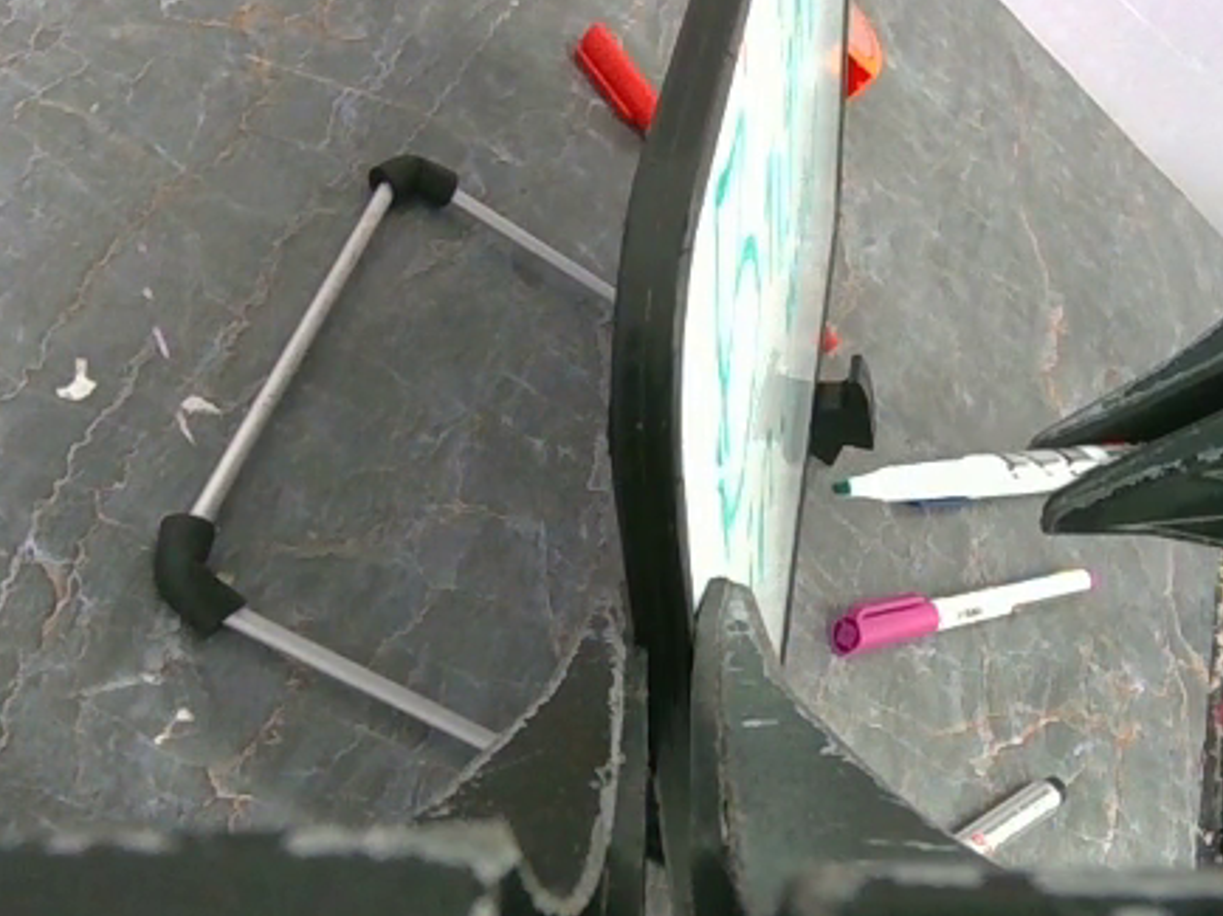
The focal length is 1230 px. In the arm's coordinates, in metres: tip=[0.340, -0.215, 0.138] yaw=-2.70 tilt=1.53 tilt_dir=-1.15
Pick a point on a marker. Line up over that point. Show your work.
Marker: at (900, 618)
Spot straight below the gripper: (322, 894)
Gap right in the picture ≈ 0.159 m
Gap up in the picture ≈ 0.109 m
Picture right, in the arm's axes = (cos(yaw), sin(yaw)) = (cos(-2.70), sin(-2.70)) = (-0.904, -0.427)
Picture up, in the arm's axes = (-sin(yaw), cos(yaw)) = (0.427, -0.904)
Move = gap right × picture right + gap up × picture up = 0.159 × (-0.904, -0.427) + 0.109 × (0.427, -0.904) = (-0.097, -0.166) m
Goal = tip + move = (0.340, -0.215) + (-0.097, -0.166) = (0.243, -0.381) m
Length of the move = √((-0.097)² + (-0.166)²) = 0.192 m
Already lined up (within 0.02 m)? 0.192 ≥ 0.02, so no
